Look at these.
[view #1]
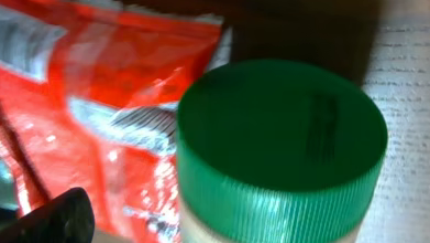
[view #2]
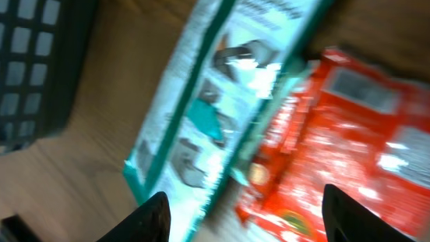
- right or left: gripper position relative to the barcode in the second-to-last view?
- right
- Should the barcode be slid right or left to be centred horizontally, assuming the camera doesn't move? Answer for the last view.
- left
